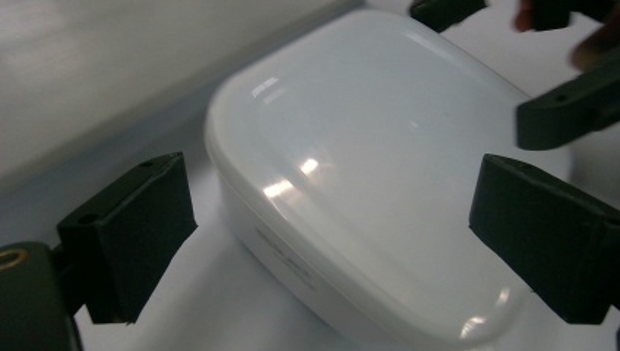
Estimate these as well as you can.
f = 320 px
### Is it pixel (x=566, y=337) or pixel (x=556, y=198) that's closer to the camera? Tell me briefly.
It looks like pixel (x=556, y=198) is nearer.

### depth from camera for pixel (x=104, y=40)
I need it in inches. Round it. Tell me briefly.
It's roughly 7 inches from the lens.

### Pixel (x=108, y=215) and pixel (x=75, y=82): which one is nearer to the camera? Tell me briefly.
Pixel (x=108, y=215) is closest.

### Estimate depth: pixel (x=133, y=85). I need it in inches. Round it. Tell me briefly.
Maybe 6 inches.

